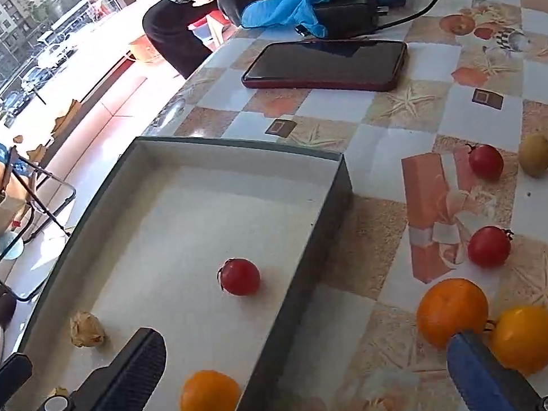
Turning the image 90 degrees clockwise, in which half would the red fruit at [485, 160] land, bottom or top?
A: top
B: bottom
B: bottom
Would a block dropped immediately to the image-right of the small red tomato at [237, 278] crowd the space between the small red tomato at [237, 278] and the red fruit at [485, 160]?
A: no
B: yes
B: yes
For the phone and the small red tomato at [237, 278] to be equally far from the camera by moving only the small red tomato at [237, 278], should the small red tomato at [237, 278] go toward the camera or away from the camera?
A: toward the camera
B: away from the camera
B: away from the camera
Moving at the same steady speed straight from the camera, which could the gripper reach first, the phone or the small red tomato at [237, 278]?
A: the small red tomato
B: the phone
A: the small red tomato
